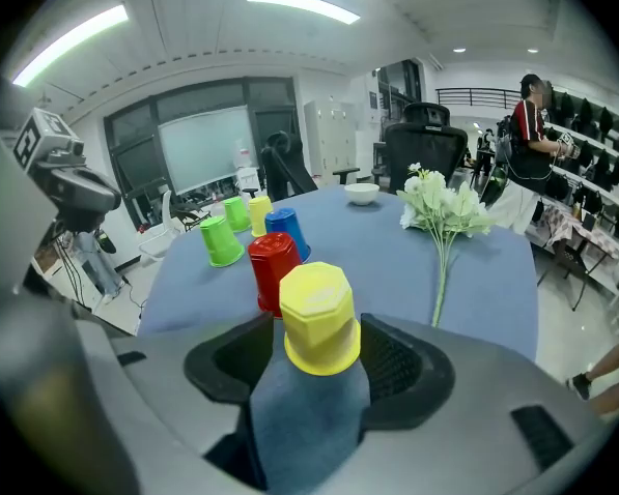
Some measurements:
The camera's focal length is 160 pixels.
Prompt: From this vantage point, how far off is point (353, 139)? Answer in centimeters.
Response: Point (353, 139) sits about 268.6 cm away.

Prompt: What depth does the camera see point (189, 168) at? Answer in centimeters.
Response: Close to 223.1 cm.

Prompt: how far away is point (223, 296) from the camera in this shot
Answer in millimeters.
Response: That's 207 mm.

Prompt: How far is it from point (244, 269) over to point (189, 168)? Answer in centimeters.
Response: Approximately 319.6 cm.

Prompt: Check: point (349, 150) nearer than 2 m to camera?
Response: No

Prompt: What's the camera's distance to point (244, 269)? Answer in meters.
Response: Its depth is about 0.253 m.

